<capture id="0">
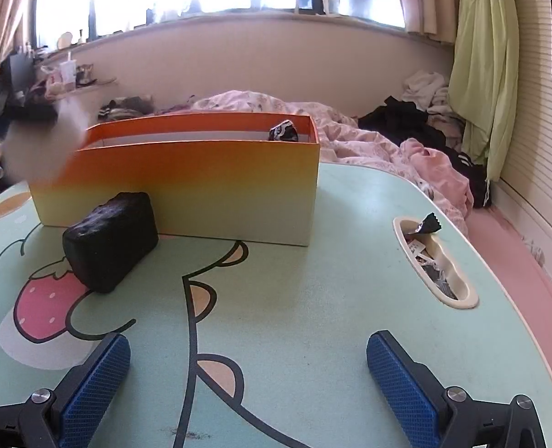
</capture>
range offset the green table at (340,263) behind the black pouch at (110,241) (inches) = 1.6
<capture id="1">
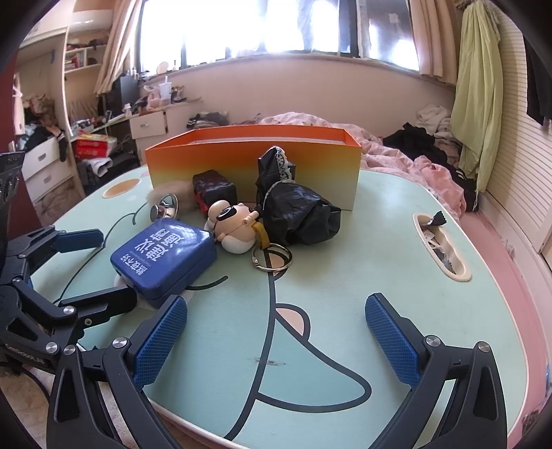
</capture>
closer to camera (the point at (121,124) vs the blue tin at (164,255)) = blue tin at (164,255)
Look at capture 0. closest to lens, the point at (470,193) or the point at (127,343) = point at (127,343)
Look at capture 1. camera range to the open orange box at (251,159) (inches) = 7.6
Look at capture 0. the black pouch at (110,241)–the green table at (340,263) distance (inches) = 5.3
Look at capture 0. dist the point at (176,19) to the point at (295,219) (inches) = 60.0
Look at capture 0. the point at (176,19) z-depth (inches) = 44.2
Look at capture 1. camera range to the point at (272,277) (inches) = 5.6
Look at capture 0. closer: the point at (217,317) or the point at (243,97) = point at (217,317)
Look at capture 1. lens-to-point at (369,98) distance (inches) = 40.8
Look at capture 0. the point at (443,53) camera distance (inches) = 41.0
